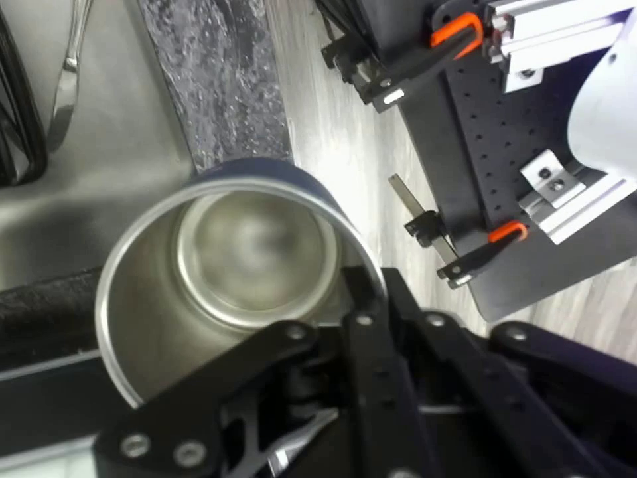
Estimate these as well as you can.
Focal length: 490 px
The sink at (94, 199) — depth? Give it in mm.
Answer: 548mm.
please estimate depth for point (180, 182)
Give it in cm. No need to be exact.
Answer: 56cm.
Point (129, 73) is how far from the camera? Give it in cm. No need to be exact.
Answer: 48cm.
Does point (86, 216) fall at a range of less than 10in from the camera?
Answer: Nope.
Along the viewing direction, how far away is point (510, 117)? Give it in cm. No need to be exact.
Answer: 49cm.
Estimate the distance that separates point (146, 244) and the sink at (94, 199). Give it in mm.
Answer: 427mm.
